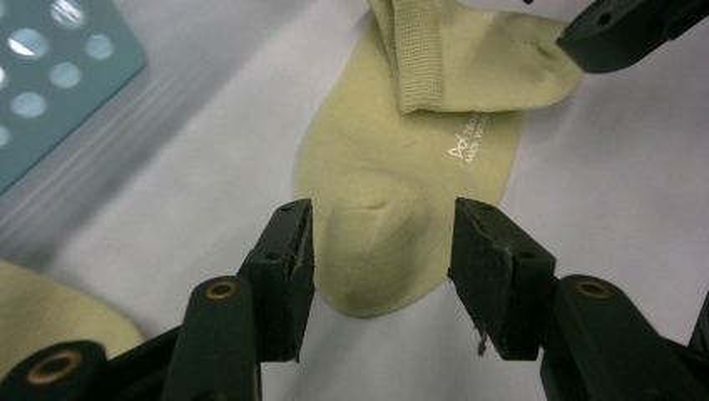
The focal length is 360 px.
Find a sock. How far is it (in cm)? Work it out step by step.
Location: (390, 162)
Edge pixels: (333, 90), (499, 200)
Size in the image = sqrt((499 - 333)^2 + (200 - 90)^2) = 199 px
Actual size: about 8.1 cm
Distance from the camera = focal length * actual size / size in the image = 360 * 8.1 / 199 = 14.7 cm
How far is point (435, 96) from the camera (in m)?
0.14
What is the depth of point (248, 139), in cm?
14.5
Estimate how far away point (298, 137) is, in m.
0.15
